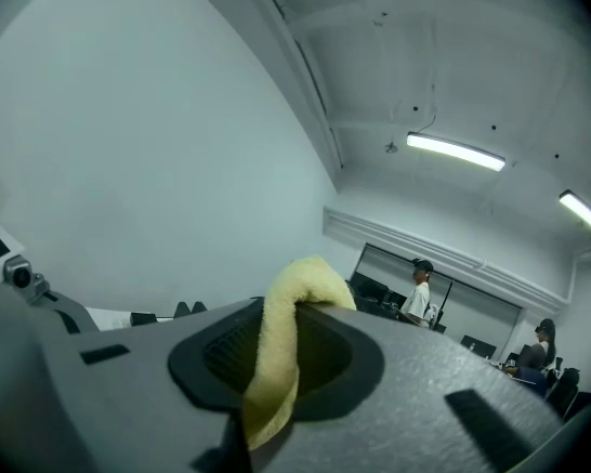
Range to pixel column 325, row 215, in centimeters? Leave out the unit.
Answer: 326.4
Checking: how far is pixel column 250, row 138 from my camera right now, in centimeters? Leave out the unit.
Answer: 123.5
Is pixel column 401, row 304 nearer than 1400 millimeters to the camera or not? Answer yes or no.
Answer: No.
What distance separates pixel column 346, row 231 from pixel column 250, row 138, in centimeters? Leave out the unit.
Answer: 265.8
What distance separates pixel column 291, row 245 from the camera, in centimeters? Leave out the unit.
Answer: 252.6
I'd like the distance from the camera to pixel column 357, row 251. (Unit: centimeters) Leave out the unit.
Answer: 318.0
